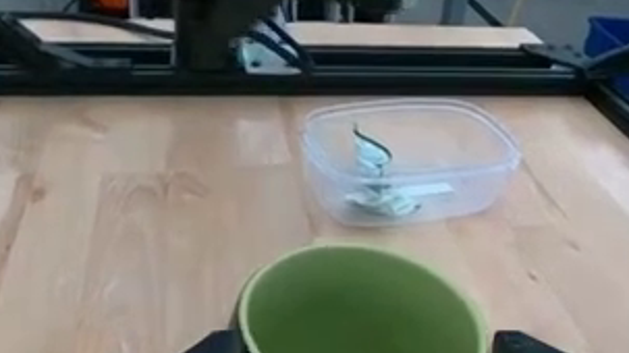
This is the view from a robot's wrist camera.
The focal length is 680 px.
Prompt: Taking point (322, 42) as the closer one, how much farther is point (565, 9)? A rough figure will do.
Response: Point (565, 9) is 290 cm farther back.

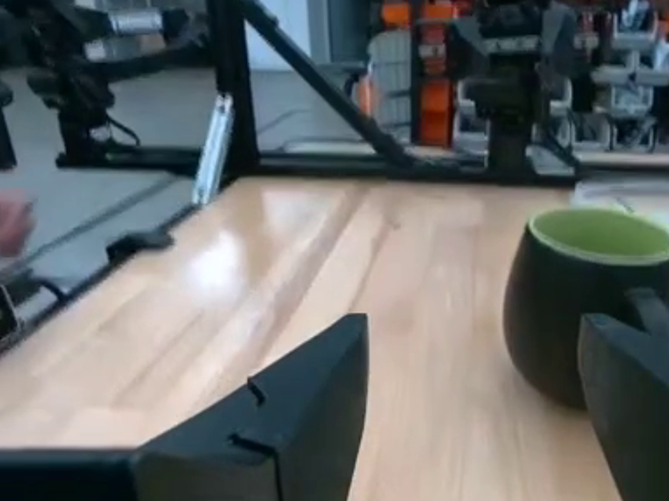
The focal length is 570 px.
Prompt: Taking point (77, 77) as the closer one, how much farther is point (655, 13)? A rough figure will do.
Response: Point (655, 13) is 117 cm farther back.

